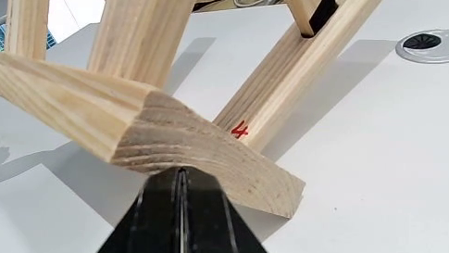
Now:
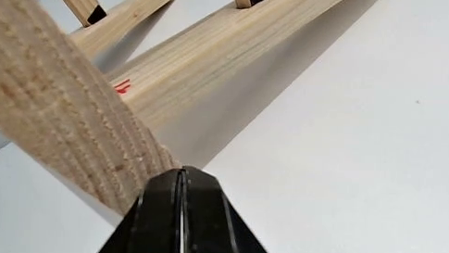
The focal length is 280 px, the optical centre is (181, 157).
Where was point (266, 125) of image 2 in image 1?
hidden
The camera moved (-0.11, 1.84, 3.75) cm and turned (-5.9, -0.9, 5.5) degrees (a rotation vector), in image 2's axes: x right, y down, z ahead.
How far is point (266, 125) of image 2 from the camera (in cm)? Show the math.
Same point in image 1: hidden, so can't triangulate
Depth by eye ≈ 16.1 cm
